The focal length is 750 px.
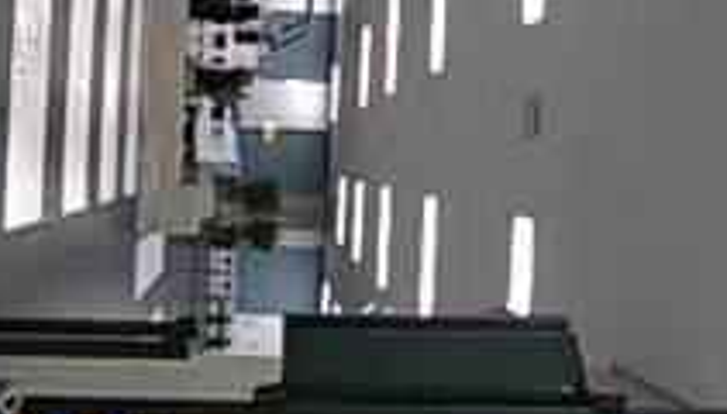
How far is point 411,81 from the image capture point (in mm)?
7535

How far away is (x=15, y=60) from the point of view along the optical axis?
3014 mm

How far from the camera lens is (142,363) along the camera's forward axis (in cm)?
256.2

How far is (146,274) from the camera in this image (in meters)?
6.820

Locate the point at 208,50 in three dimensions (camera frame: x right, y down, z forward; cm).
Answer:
(-191.3, -193.1, 894.0)

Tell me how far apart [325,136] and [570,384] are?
10685 millimetres

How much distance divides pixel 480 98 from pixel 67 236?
2894mm

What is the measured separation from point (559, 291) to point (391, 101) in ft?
16.192

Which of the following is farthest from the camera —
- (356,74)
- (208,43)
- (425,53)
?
(356,74)

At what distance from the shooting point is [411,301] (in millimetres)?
7253

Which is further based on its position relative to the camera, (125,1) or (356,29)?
(356,29)

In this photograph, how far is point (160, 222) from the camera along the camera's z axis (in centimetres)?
679.8

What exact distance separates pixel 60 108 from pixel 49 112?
188 millimetres

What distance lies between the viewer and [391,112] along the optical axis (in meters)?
8.534

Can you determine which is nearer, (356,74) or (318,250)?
(356,74)

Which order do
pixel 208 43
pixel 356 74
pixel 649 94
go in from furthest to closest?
pixel 356 74
pixel 208 43
pixel 649 94

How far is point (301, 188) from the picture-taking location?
12353 millimetres

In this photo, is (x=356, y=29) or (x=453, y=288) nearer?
(x=453, y=288)

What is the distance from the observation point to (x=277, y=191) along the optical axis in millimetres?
12189

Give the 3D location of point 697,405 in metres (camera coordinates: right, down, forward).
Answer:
(1.169, 0.695, 2.778)

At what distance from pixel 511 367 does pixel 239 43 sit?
801.3cm

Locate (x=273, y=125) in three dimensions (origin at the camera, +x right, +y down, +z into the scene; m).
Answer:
(-1.488, -1.337, 12.106)

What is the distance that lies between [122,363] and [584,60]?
100.59 inches
